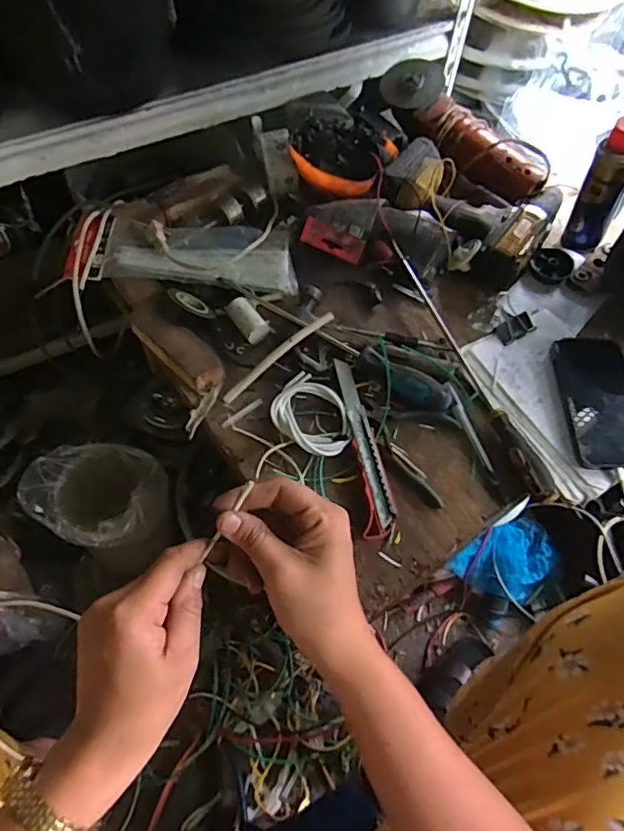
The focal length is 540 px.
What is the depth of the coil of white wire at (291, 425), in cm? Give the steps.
Edge pixels: (279, 392), (349, 443)
True size across the line of sight ~ 9.5 cm
Apparent size = sqrt((349 - 279)**2 + (443 - 392)**2) = 87 px
Depth = focal length * true size / apparent size = 540 * 9.5 / 87 = 59.0 cm
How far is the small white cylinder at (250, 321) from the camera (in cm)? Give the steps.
Edge pixels: (231, 301), (264, 339)
True size across the line of sight ~ 6.1 cm
Apparent size = sqrt((264 - 231)**2 + (339 - 301)**2) = 50 px
Depth = focal length * true size / apparent size = 540 * 6.1 / 50 = 65.9 cm
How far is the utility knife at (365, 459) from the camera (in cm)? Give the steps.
Edge pixels: (347, 363), (378, 539)
True size across the line of sight ~ 19.2 cm
Apparent size = sqrt((378 - 347)**2 + (539 - 363)**2) = 179 px
Depth = focal length * true size / apparent size = 540 * 19.2 / 179 = 57.9 cm
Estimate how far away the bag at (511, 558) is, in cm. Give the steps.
Edge pixels: (534, 520), (479, 593)
True size across the line of sight ~ 13.6 cm
Apparent size = sqrt((534 - 479)**2 + (593 - 520)**2) = 91 px
Depth = focal length * true size / apparent size = 540 * 13.6 / 91 = 80.7 cm
